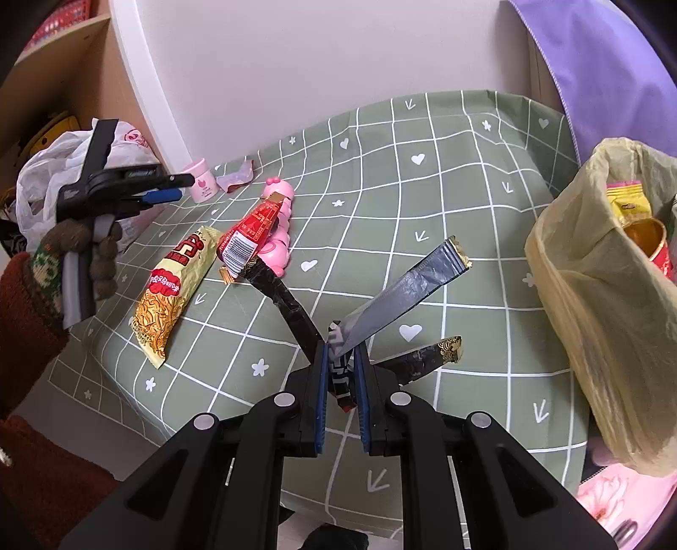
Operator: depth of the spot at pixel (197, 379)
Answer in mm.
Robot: Roughly 175 millimeters.
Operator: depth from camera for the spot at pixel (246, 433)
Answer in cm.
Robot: It's 6.1 centimeters away.
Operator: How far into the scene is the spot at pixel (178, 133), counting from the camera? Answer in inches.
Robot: Roughly 15.7 inches from the viewpoint.
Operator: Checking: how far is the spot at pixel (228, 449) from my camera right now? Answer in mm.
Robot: It's about 63 millimeters away.
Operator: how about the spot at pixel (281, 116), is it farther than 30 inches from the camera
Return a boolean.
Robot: False
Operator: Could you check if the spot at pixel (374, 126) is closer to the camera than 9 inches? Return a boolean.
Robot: False
